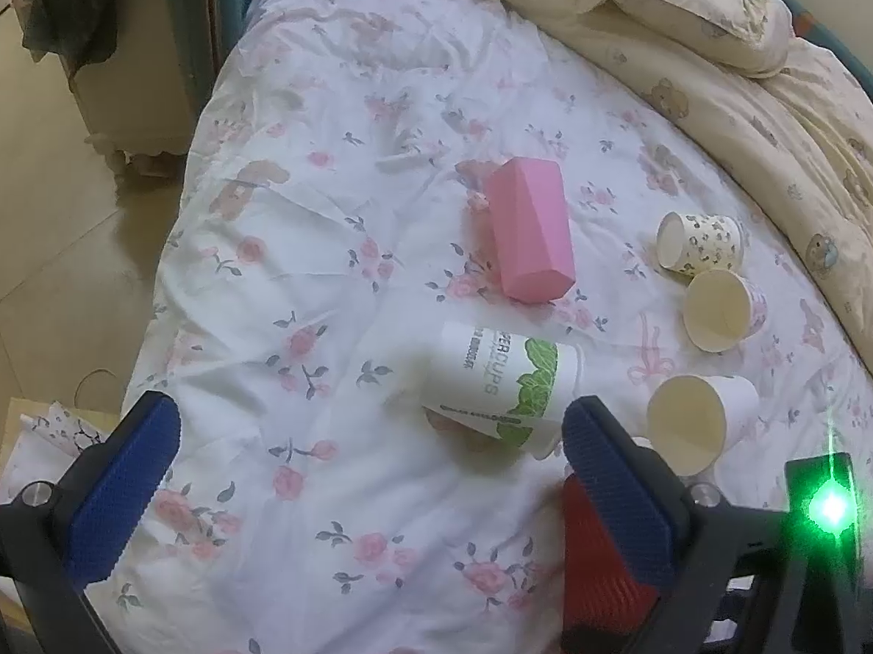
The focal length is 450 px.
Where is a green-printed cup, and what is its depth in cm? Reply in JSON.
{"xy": [500, 385], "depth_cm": 22.2}
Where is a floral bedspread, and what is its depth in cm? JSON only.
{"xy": [368, 164], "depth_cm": 35.2}
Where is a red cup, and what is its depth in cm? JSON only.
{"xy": [596, 576], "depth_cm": 17.8}
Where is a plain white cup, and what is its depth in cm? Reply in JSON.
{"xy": [699, 422], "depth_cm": 22.4}
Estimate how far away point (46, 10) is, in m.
0.509
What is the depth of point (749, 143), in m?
0.397
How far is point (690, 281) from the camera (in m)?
0.344
